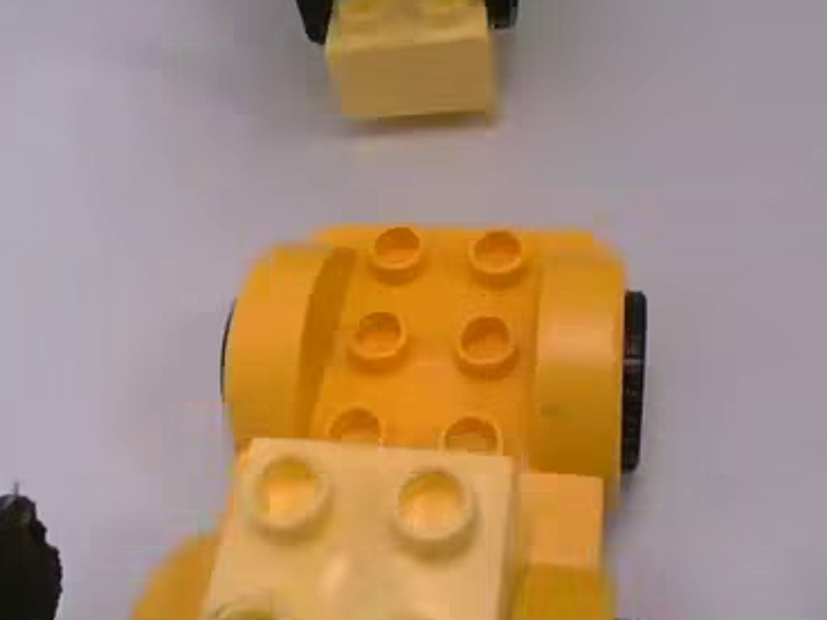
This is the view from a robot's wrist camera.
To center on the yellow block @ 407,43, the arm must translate left.
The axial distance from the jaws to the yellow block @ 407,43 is 10 centimetres.
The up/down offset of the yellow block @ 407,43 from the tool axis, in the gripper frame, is 3 centimetres up.
